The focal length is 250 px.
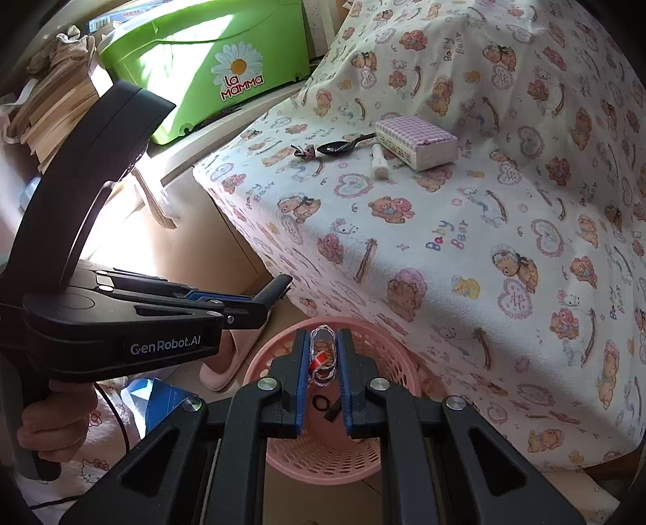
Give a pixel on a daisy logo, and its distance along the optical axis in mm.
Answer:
(239, 66), 334 mm

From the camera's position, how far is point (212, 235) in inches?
18.35

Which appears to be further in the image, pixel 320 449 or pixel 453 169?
pixel 320 449

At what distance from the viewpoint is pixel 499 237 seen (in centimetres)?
14.1

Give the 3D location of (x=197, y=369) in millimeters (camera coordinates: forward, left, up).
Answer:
(571, 337, -263)

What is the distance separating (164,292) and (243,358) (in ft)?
1.553

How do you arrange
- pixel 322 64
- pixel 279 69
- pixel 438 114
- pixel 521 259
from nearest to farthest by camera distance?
pixel 521 259
pixel 438 114
pixel 322 64
pixel 279 69

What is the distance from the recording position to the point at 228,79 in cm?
34.0

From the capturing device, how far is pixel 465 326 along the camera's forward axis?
117 millimetres

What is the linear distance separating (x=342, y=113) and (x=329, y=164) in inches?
4.95

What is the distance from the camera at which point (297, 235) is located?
0.621 feet

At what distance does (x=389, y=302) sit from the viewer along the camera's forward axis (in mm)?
156

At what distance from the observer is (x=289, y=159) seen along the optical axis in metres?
0.247

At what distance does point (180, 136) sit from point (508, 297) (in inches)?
21.19

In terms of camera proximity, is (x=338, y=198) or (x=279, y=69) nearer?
(x=338, y=198)

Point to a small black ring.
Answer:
[322,402]

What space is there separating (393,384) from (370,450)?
350 mm

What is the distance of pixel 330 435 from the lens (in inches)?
16.92

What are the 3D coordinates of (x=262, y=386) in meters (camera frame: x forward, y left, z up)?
(0.077, 0.021, -0.039)
